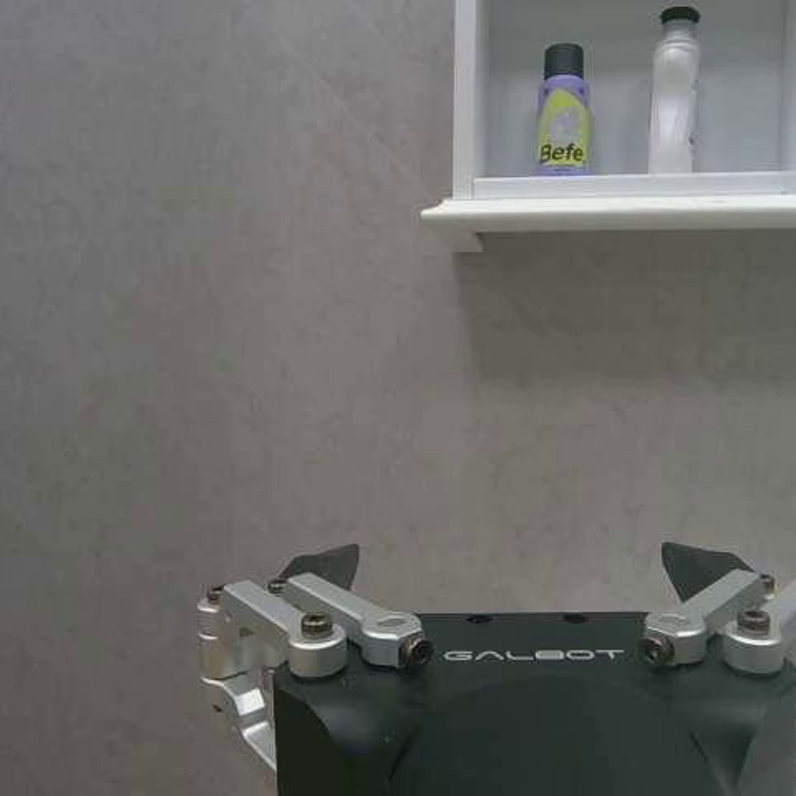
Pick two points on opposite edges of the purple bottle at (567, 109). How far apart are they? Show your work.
Physical size ≈ 4.2 cm
Edge pixels: (539, 109), (589, 109)
Size in the image = 589 - 539 = 50 px
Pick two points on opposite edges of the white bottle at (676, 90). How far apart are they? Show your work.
Physical size ≈ 3.4 cm
Edge pixels: (654, 89), (695, 91)
Size in the image = √((695 - 654)² + (91 - 89)²) = 41 px
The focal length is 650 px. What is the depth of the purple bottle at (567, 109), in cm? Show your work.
Depth = focal length · physical size / size in the image = 650 · 4.2 / 50 = 54.6 cm
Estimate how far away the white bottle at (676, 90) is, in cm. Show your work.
Depth = focal length · physical size / size in the image = 650 · 3.4 / 41 = 53.9 cm
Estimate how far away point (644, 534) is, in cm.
62.1
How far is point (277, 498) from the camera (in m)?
0.673
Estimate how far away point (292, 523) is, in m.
0.673
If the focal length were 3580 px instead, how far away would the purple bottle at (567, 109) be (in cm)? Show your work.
Depth = focal length · physical size / size in the image = 3580 · 4.2 / 50 = 300.7 cm
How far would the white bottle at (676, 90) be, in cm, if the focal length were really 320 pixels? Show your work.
Depth = focal length · physical size / size in the image = 320 · 3.4 / 41 = 26.5 cm
